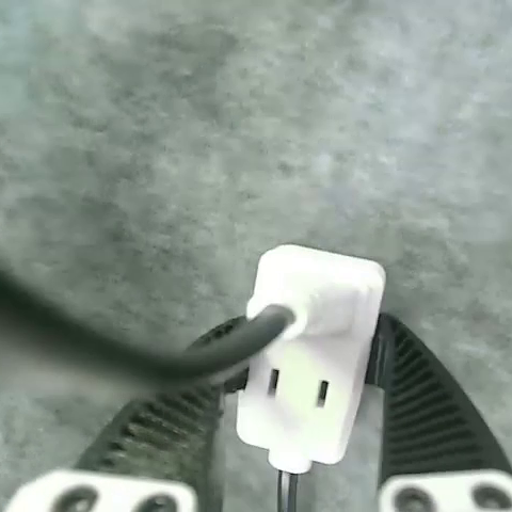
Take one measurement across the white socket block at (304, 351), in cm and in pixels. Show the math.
Actual size ≈ 5.5 cm
Opposite edges: (280, 468), (325, 251)
Size in pixels = √((325 − 280)² + (468 − 251)²) = 222 px
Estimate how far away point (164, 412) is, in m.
0.09
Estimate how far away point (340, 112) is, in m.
0.12
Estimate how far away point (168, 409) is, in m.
0.09
